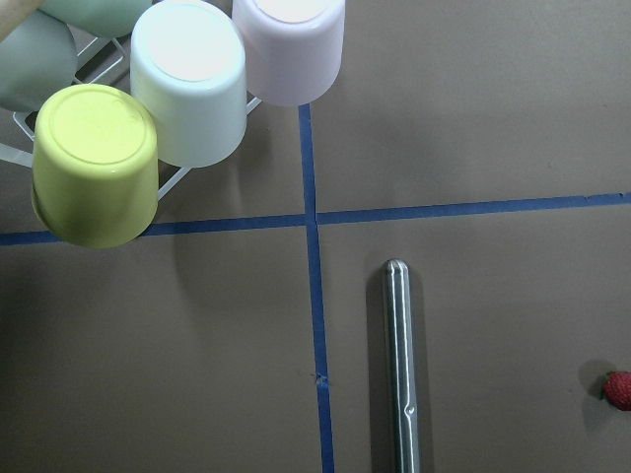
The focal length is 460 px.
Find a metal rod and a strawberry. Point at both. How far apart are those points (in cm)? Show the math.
Metal rod: pixel (397, 273), depth ≈ 36.8 cm
Strawberry: pixel (616, 386), depth ≈ 36.8 cm
Difference across the image ≈ 19.9 cm
Depth difference = 36.8 − 36.8 = 0.0 cm
Straight-line distance = √(difference across the image² + depth difference²) = √(19.9² + 0.0²) = 19.9 cm
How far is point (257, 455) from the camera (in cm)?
37.6
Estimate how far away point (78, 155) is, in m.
0.226
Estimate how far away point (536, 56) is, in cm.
39.3
